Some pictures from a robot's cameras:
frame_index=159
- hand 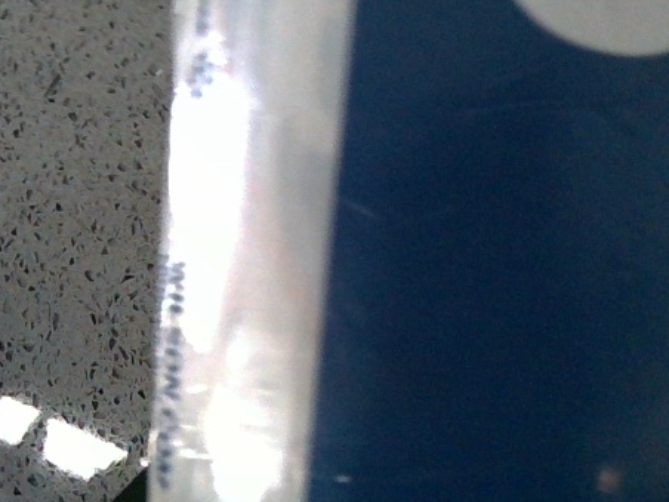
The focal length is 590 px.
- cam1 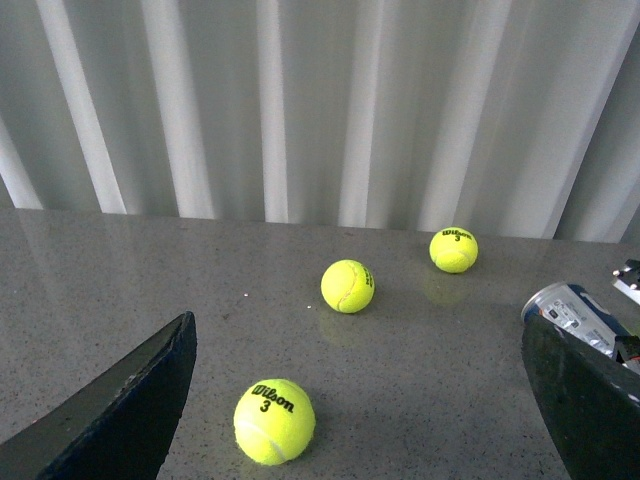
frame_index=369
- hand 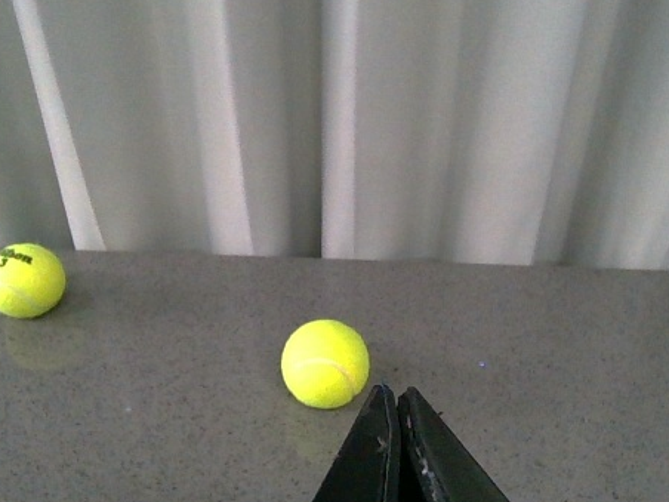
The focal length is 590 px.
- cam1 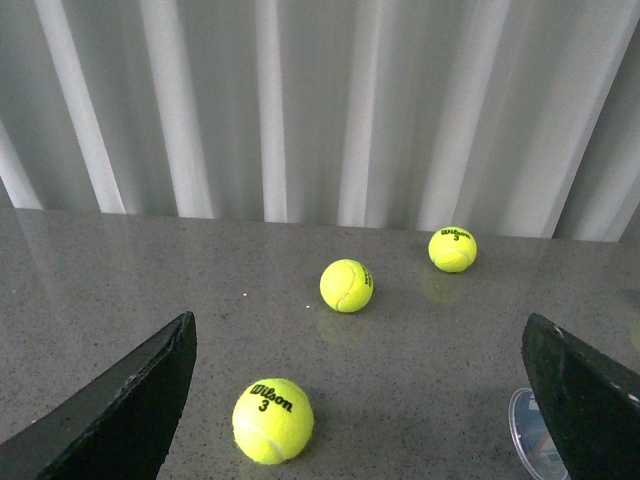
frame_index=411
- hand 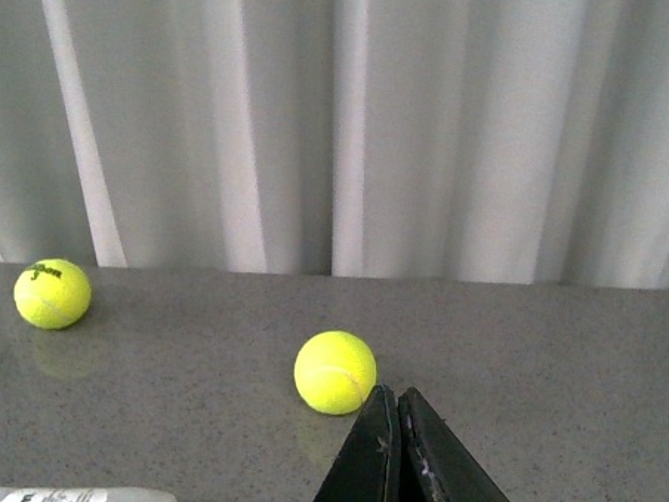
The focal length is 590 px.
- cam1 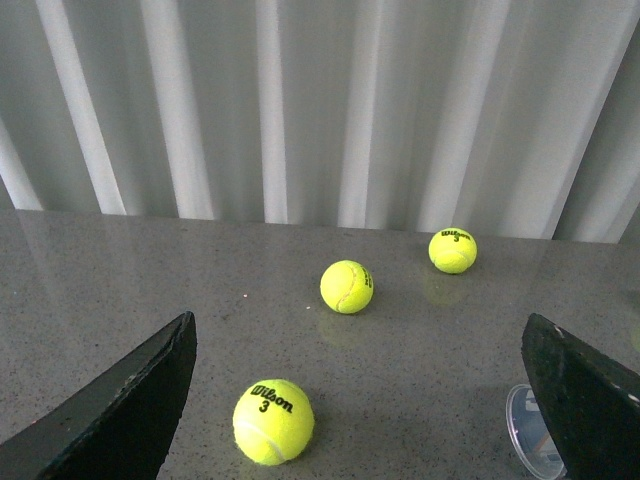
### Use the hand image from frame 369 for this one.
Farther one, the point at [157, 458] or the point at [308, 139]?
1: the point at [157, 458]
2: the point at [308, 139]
2: the point at [308, 139]

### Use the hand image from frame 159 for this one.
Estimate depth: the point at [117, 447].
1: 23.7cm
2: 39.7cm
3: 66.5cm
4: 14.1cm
4: 14.1cm

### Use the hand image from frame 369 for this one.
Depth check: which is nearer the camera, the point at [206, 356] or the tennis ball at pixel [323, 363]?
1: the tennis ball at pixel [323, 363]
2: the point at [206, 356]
1: the tennis ball at pixel [323, 363]

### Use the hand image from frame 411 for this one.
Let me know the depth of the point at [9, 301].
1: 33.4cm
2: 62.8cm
2: 62.8cm

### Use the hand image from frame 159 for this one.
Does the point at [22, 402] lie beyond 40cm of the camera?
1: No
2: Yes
1: No

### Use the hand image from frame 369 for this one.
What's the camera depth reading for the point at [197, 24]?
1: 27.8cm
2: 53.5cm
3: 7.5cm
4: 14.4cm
2: 53.5cm

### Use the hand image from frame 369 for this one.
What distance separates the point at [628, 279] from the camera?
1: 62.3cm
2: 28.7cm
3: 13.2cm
1: 62.3cm

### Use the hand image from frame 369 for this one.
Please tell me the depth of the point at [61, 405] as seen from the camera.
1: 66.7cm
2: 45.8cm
2: 45.8cm

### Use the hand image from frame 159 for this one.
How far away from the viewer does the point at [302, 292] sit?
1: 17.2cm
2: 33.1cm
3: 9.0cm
3: 9.0cm

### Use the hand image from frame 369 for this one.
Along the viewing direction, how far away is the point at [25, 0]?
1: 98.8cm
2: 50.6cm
2: 50.6cm

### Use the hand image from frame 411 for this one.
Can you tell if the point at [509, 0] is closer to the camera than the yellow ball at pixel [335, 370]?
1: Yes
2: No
2: No

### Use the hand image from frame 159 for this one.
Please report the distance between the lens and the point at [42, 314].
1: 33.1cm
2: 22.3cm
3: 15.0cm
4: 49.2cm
3: 15.0cm

